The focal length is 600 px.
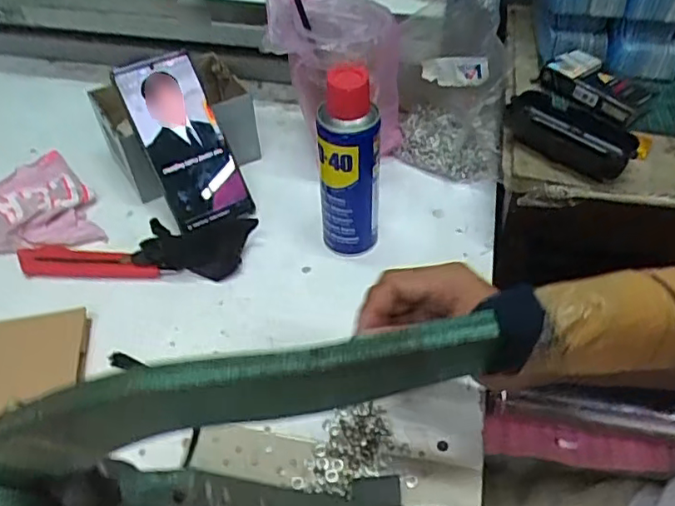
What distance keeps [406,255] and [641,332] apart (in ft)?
1.287

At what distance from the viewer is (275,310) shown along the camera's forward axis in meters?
0.522

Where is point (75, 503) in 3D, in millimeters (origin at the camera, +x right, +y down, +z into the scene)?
(-97, 93, 226)

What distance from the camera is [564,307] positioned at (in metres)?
0.183

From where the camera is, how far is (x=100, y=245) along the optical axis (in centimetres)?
57.8

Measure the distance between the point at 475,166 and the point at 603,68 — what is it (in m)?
0.152

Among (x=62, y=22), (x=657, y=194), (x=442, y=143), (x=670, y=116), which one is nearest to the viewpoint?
(x=657, y=194)

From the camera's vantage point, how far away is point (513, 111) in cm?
51.3

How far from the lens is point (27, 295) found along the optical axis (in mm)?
549

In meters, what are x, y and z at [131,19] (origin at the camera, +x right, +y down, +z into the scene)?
(-0.244, -0.277, 0.719)

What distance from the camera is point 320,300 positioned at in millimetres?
537

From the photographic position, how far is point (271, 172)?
656mm

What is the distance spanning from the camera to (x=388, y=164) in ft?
2.094

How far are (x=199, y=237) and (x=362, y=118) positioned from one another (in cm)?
20.6

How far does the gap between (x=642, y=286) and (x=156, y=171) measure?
483 mm

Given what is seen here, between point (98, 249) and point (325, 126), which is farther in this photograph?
point (98, 249)

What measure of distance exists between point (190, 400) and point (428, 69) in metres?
0.507

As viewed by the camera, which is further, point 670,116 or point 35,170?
point 35,170

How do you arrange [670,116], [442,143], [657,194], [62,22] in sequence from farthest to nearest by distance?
1. [62,22]
2. [442,143]
3. [670,116]
4. [657,194]

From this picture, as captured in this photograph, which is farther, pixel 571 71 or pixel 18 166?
pixel 18 166

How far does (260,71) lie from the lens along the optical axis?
0.786m

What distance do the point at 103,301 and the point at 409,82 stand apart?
0.362 metres

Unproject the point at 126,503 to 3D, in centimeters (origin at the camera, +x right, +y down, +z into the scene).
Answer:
(-8.4, 10.0, 24.2)
